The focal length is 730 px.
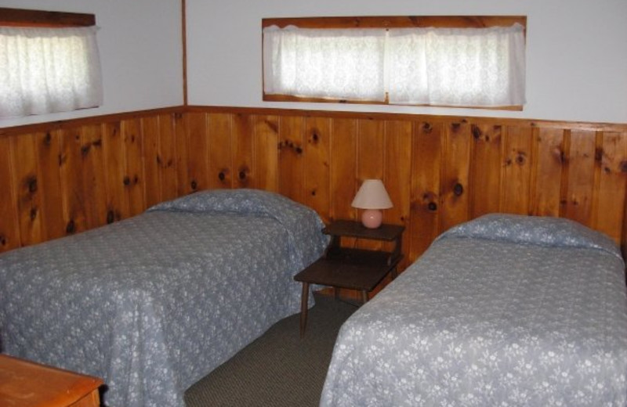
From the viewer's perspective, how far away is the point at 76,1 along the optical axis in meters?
3.76

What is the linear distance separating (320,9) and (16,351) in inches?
96.2

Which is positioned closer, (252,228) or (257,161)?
(252,228)

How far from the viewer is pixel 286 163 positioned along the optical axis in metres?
4.45

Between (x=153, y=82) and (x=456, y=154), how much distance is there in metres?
1.86

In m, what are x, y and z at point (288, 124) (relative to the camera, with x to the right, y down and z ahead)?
(-0.15, -0.48, 4.41)

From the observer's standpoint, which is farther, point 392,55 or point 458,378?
point 392,55

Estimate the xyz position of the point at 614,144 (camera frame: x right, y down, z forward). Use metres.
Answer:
(1.53, -0.30, 3.71)

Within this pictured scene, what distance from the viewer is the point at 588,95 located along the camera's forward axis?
374 cm

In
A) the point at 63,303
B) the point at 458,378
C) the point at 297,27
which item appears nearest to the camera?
the point at 458,378

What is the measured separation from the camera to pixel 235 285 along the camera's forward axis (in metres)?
3.47

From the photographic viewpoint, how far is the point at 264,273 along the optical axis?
372cm

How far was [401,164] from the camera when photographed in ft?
13.7

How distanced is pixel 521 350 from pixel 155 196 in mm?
2759

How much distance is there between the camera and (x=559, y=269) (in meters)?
3.12

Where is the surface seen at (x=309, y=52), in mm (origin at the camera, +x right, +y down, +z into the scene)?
(-21, -877, 4242)

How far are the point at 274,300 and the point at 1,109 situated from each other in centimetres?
163

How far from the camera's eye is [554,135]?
383cm

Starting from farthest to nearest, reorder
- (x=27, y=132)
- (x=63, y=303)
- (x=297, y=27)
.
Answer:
(x=297, y=27) > (x=27, y=132) > (x=63, y=303)

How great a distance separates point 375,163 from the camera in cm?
422

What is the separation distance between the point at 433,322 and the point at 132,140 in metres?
2.39

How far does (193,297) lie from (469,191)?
1713 millimetres

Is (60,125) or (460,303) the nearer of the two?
(460,303)
